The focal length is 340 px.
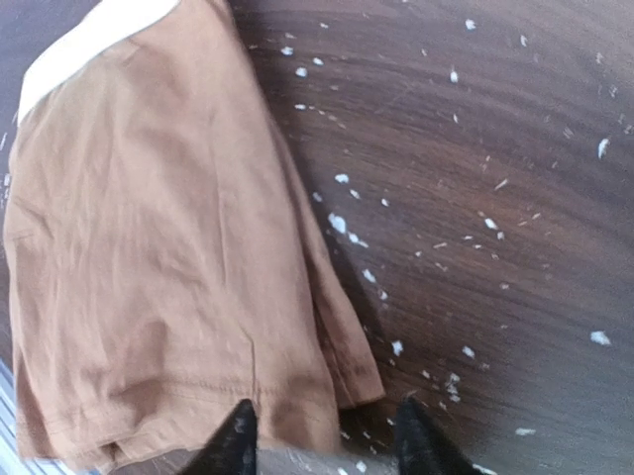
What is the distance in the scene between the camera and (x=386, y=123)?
108mm

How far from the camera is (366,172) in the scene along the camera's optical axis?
0.357 ft

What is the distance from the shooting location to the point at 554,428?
90 mm

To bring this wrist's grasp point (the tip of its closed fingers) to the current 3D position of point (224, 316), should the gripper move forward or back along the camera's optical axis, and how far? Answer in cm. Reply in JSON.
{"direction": "forward", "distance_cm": 2.1}

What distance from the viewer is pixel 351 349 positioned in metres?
0.108

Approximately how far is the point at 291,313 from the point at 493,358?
70 millimetres

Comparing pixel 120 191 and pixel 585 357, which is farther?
pixel 120 191

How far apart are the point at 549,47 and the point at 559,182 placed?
0.178 feet

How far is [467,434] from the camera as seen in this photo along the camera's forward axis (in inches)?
3.84

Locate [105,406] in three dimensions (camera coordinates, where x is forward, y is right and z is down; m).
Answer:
(0.118, -0.099, 0.078)

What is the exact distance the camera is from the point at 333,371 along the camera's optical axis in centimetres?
10.9

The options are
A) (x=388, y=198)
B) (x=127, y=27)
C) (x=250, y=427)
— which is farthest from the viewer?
(x=127, y=27)

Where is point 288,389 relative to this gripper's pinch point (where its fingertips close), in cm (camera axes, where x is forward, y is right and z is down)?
(1.2, -1.3, -0.3)

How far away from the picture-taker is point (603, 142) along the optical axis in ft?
0.292

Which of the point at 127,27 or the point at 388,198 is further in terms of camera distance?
the point at 127,27

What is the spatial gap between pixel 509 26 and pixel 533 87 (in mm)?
27

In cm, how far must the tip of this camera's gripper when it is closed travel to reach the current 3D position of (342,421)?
2.1

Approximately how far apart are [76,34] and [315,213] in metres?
0.197

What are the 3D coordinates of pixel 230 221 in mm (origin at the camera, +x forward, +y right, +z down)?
(113, -31, -5)

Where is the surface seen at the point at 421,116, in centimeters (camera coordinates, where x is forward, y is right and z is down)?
(10.5, 3.4, -4.0)

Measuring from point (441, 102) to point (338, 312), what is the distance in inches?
3.12

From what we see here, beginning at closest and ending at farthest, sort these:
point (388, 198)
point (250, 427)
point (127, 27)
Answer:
1. point (250, 427)
2. point (388, 198)
3. point (127, 27)

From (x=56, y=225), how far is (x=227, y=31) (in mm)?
128

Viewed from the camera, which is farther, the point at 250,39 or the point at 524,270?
the point at 250,39

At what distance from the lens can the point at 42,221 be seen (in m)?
0.141

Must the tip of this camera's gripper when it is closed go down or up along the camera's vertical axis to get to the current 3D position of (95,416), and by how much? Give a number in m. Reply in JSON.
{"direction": "down", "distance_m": 0.031}

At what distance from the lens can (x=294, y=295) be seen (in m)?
0.106
